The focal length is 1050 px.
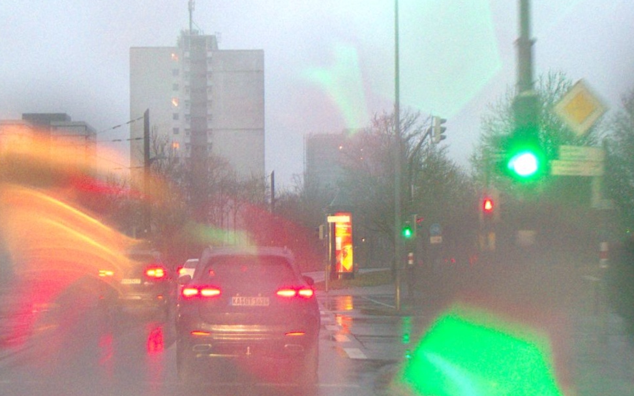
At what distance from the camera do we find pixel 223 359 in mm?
12638

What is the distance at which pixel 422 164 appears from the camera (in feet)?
36.0

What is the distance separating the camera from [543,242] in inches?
428

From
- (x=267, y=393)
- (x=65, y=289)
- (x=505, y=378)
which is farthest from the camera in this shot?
(x=65, y=289)

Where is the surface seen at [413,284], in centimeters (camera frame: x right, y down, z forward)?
(102, 87, 1109)

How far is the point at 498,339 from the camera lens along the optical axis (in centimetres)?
1084

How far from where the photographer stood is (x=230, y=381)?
41.0 feet

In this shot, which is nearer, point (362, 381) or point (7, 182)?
point (362, 381)

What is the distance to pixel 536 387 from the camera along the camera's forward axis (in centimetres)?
1075

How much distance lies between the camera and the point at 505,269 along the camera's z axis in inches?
431

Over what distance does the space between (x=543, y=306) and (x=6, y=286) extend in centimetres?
3563

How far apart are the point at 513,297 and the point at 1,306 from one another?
117 ft

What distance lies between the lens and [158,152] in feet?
190

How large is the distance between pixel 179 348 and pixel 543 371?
4359mm

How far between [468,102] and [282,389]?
3955mm

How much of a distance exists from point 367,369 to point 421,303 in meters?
1.91

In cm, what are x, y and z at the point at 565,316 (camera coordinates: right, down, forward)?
(254, 116, 1079)

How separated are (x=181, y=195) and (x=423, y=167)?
10.5 feet

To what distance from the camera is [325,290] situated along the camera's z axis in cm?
1275

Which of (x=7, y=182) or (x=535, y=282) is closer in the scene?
(x=535, y=282)

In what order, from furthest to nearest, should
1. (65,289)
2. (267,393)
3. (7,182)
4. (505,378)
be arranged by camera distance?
(7,182)
(65,289)
(267,393)
(505,378)

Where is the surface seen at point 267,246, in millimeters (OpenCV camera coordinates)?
(-604, 556, 12662)

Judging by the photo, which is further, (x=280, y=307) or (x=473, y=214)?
(x=280, y=307)
